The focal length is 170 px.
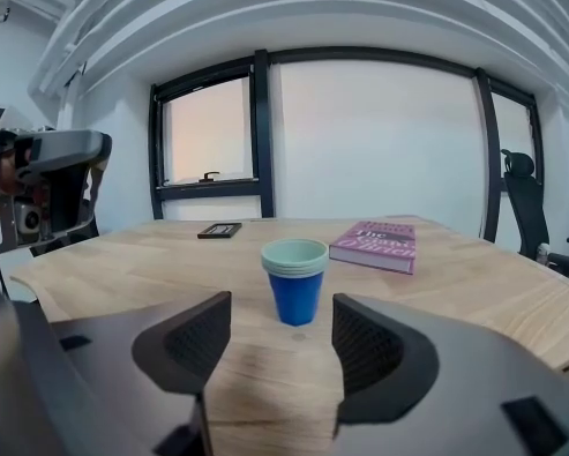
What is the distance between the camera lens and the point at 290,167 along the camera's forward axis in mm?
1036

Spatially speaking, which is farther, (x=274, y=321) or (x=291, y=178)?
(x=291, y=178)

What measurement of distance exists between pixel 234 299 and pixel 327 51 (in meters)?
1.33

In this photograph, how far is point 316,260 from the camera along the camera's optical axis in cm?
16.7

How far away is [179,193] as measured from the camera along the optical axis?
1129mm

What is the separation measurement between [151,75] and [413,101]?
1.84 m

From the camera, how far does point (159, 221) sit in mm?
854

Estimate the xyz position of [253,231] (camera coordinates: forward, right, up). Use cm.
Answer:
(59.3, -10.6, -1.3)

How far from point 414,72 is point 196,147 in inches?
64.02

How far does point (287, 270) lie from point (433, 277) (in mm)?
267

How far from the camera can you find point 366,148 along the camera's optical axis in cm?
94.3

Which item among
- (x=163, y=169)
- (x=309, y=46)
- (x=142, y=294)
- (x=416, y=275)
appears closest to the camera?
(x=142, y=294)

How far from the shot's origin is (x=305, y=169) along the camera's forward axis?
1.03 m

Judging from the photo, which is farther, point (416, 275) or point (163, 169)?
point (163, 169)

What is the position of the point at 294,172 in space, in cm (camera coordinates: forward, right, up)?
(104.1, 6.6, 34.2)

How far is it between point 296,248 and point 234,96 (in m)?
1.19

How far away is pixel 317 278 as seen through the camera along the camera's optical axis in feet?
0.59

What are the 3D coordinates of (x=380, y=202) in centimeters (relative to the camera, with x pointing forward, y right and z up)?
(102.2, 60.7, 15.0)

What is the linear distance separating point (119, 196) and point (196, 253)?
0.99 meters

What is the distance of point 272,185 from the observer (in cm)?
100.4

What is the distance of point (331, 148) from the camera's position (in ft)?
3.19

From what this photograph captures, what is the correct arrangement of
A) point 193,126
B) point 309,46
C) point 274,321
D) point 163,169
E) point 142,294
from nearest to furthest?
point 274,321 → point 142,294 → point 309,46 → point 193,126 → point 163,169

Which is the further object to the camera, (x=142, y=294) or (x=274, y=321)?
(x=142, y=294)
